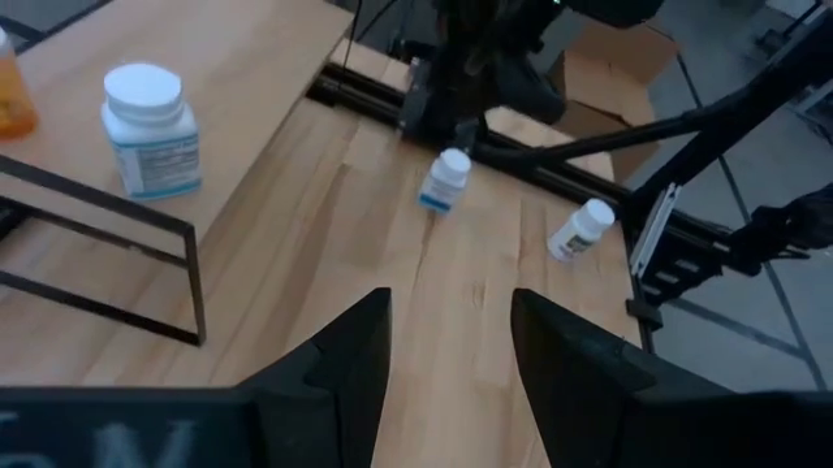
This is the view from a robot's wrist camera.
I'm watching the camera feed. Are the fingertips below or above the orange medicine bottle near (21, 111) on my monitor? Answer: below
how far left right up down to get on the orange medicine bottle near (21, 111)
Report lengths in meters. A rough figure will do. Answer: 0.28 m left / 0.04 m up
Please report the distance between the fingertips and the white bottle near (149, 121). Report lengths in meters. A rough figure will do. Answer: 0.24 m
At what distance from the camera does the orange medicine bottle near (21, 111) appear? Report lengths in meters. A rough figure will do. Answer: 0.28 m
